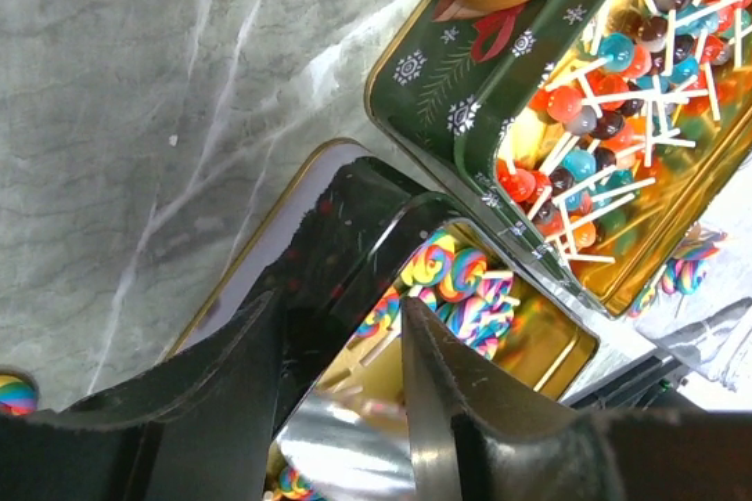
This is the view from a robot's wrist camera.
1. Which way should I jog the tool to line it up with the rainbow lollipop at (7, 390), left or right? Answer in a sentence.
To reach the rainbow lollipop at (7, 390), the hand has to go left.
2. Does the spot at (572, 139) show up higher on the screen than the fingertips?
Yes.
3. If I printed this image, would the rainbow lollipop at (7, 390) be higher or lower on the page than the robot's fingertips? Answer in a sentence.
In the image, the rainbow lollipop at (7, 390) appears lower than the robot's fingertips.
